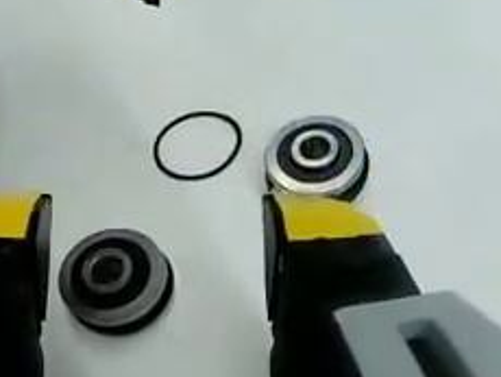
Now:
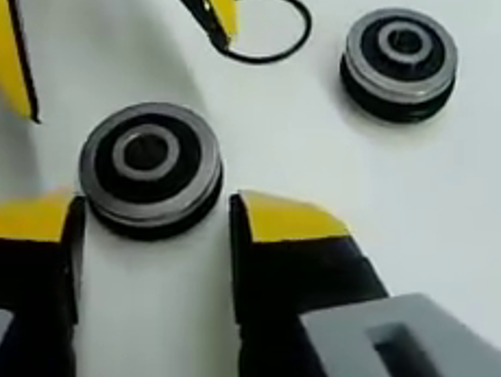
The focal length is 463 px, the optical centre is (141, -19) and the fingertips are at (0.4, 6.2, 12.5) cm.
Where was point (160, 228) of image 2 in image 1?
[128, 324]
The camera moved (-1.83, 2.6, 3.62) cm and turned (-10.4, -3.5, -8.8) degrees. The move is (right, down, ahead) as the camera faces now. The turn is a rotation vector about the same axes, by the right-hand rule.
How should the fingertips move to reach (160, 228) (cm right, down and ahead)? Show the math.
In image 1: (128, 324)
Lens distortion: too large to triangulate
Depth by eye ≈ 11.8 cm
Right of the camera ≈ 0.5 cm
Down from the camera ≈ 7.0 cm
From the fingertips = (right, down, depth) − fingertips = (0.5, 7.0, 11.8) − (0.4, 6.2, 12.5) = (0.1, 0.8, -0.7) cm
Would closing now pinch that exact spot? yes
